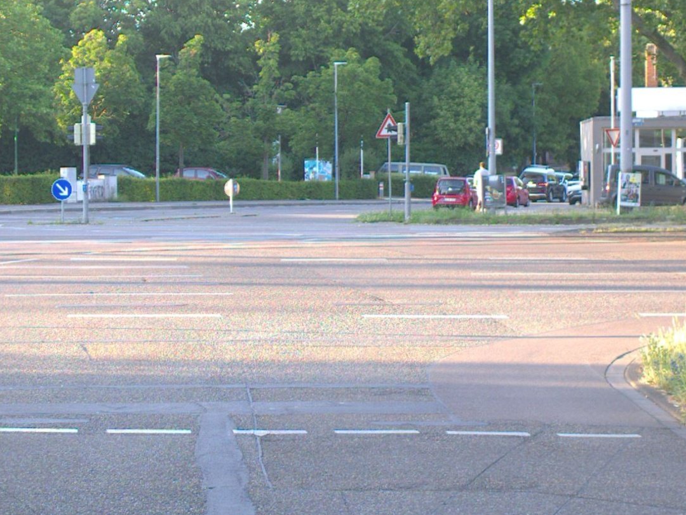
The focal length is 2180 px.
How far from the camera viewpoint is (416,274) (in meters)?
28.1

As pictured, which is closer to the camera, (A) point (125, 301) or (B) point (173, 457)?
(B) point (173, 457)

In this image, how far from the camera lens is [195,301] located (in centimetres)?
2390

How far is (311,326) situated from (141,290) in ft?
16.0

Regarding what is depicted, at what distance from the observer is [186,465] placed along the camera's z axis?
38.5 ft

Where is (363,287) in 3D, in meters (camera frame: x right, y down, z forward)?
(0.24, 0.35, 25.95)

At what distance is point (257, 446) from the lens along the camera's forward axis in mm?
12559

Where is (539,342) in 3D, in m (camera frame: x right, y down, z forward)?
(1.78, 0.76, 19.87)

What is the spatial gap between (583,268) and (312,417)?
1603 centimetres

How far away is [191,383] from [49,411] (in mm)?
2156

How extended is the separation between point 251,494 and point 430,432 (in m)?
2.69

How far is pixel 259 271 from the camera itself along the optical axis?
28.7 metres

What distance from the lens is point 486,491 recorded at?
11.0 m

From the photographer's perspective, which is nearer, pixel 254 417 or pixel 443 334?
pixel 254 417

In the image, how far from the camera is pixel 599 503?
1085cm

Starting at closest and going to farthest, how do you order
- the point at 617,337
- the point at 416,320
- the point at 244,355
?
the point at 244,355
the point at 617,337
the point at 416,320

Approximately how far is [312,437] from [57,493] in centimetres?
256

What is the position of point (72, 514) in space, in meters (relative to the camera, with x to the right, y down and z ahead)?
(-1.25, 1.18, 10.05)

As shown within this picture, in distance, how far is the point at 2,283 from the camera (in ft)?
87.7

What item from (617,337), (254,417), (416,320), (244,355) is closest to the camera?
(254,417)

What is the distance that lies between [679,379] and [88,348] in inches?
209

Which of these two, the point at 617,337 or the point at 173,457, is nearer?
the point at 173,457

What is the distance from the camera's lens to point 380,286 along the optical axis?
2628 cm
